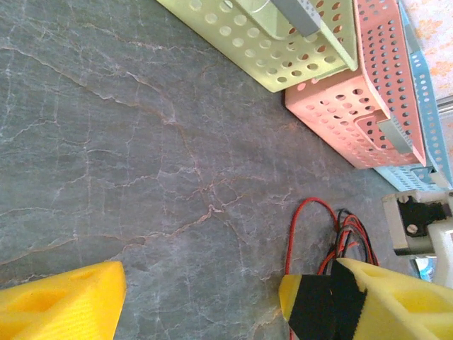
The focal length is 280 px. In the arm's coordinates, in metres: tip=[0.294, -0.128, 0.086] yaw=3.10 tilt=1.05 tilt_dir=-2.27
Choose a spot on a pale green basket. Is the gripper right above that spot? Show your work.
Pale green basket: at (248, 30)
Going straight down, the gripper lands at: (121, 268)
Error right in the image ~ 0.060 m
Error up in the image ~ 0.167 m
Image right, in the arm's axes = (cos(yaw), sin(yaw)) = (cos(3.10), sin(3.10)) = (-0.999, 0.042)
Image up, in the arm's axes = (-sin(yaw), cos(yaw)) = (-0.042, -0.999)
Move = error right * image right + error up * image up = 0.060 * (-0.999, 0.042) + 0.167 * (-0.042, -0.999) = (-0.067, -0.164) m
Target = tip + move = (0.294, -0.128) + (-0.067, -0.164) = (0.227, -0.292) m
Length of the move = sqrt((-0.067)**2 + (-0.164)**2) = 0.177 m
Lined up (within 0.02 m)? 0.177 >= 0.02, so no
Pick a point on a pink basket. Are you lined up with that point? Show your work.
Pink basket: at (345, 106)
Going straight down, the gripper lands at: (121, 268)
Error right in the image ~ 0.181 m
Error up in the image ~ 0.144 m
Image right, in the arm's axes = (cos(yaw), sin(yaw)) = (cos(3.10), sin(3.10)) = (-0.999, 0.042)
Image up, in the arm's axes = (-sin(yaw), cos(yaw)) = (-0.042, -0.999)
Move = error right * image right + error up * image up = 0.181 * (-0.999, 0.042) + 0.144 * (-0.042, -0.999) = (-0.187, -0.136) m
Target = tip + move = (0.294, -0.128) + (-0.187, -0.136) = (0.107, -0.264) m
Length of the move = sqrt((-0.187)**2 + (-0.136)**2) = 0.231 m
Lined up (within 0.02 m)? 0.231 >= 0.02, so no
